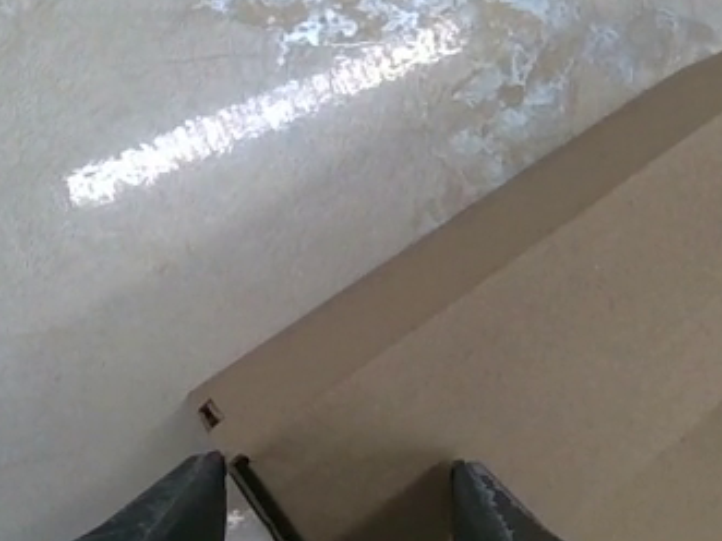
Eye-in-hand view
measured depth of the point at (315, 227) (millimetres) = 235
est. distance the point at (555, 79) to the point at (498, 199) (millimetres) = 51
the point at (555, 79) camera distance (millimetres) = 258
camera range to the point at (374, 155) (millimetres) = 241
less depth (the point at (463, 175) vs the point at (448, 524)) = point at (448, 524)
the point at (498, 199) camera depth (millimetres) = 230
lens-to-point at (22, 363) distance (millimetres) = 213
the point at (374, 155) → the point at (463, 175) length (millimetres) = 27
